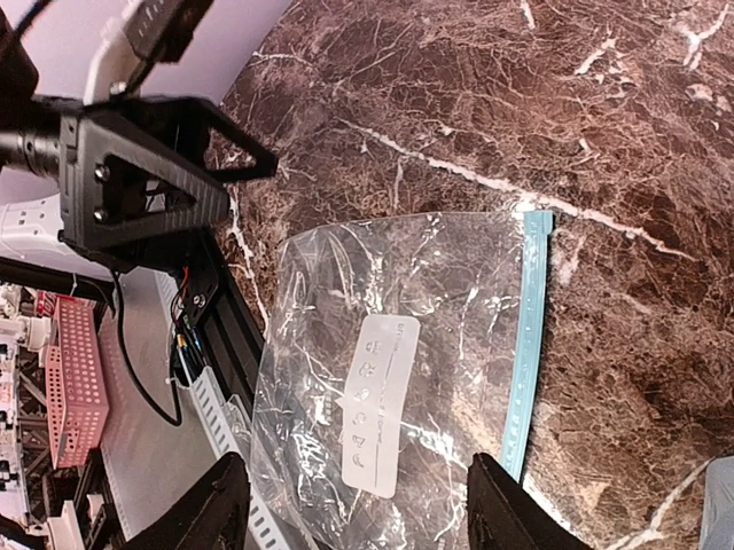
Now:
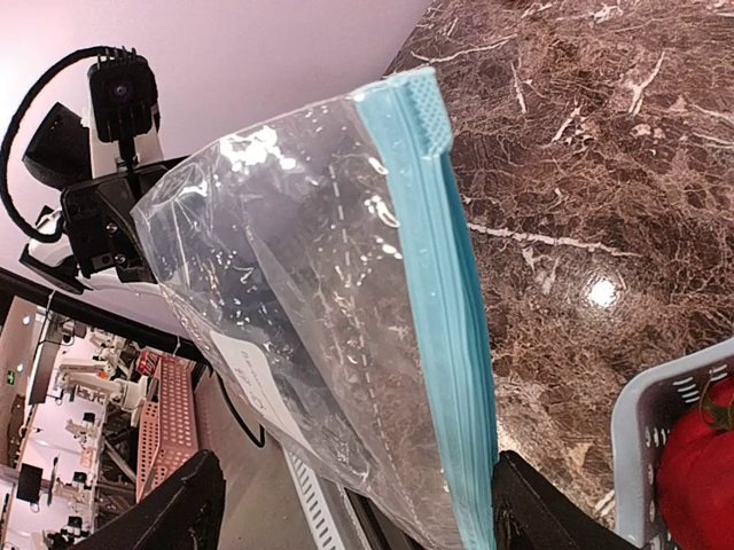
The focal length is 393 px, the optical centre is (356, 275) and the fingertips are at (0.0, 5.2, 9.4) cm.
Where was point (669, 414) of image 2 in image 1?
out of view
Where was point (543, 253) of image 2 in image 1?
[561, 226]
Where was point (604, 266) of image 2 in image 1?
[646, 263]
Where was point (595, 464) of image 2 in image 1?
[611, 507]
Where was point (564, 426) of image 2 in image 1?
[577, 460]
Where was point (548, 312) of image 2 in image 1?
[566, 310]
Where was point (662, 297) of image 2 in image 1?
[714, 319]
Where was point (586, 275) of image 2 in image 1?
[621, 270]
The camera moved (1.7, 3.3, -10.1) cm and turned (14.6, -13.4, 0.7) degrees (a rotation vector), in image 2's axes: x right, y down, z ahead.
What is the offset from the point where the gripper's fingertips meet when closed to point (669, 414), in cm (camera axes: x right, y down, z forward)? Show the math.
Match in image 1: out of view, so can't triangulate
Estimated depth ≈ 12.1 cm
Right of the camera ≈ 13.1 cm
Down from the camera ≈ 5.8 cm
From the fingertips = (right, down, depth) − fingertips = (13.1, 5.8, 12.1) − (0.0, 5.2, 9.4) = (13.1, 0.6, 2.7) cm
If I closed now, would that point be between the fingertips? no
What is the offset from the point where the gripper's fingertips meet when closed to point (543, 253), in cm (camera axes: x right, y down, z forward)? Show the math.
Match in image 1: (561, 226)
Lens distortion: large, but it has little effect on this depth
With the camera's turn undone = (561, 226) rotated by (-14.6, 13.4, -0.7) degrees = (697, 324)
Shift in x = 697 − 543 = 154 px
Pixels from centre = 697 − 356 = 341 px
Depth = (focal length × move right − pixels from centre × move ahead) / shift = (393 × 1.7 − 341 × (-10.1)) / 154 = (668.1 − (-3444.1)) / 154 = 4112.2 / 154 = 26.7 cm
Right of the camera ≈ 13.7 cm
Down from the camera ≈ -1.6 cm
From the fingertips = (right, down, depth) − fingertips = (13.7, -1.6, 26.7) − (0.0, 5.2, 9.4) = (13.7, -6.8, 17.3) cm
If I closed now, would that point be between the fingertips? no
